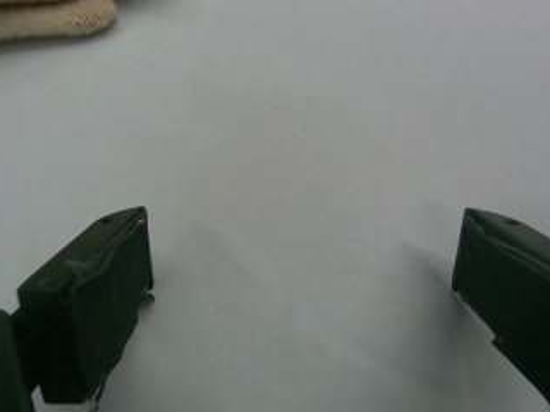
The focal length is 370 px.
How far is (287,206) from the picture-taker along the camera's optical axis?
0.121m

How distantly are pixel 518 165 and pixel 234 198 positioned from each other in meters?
0.100

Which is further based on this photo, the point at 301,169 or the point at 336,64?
the point at 336,64

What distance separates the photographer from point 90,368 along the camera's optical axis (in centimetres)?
6.3

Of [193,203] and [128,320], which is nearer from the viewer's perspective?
[128,320]

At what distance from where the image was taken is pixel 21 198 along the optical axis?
11.4 cm

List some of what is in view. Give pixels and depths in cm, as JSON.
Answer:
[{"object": "glove", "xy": [2, 26], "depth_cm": 14.3}]

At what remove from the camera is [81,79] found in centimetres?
13.9

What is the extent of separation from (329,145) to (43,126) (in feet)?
0.327

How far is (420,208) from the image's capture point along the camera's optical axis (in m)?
0.121

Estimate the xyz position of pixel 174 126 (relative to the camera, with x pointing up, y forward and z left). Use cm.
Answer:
(2.8, 13.2, 3.6)

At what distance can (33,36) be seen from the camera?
0.484 feet

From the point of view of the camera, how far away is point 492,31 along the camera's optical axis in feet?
0.557

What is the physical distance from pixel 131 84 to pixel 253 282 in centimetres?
8.9

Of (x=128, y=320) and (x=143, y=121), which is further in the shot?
(x=143, y=121)

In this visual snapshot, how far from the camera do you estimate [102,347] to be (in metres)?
0.067

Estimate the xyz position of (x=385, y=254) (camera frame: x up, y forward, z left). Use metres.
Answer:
(-0.015, 0.113, -0.033)
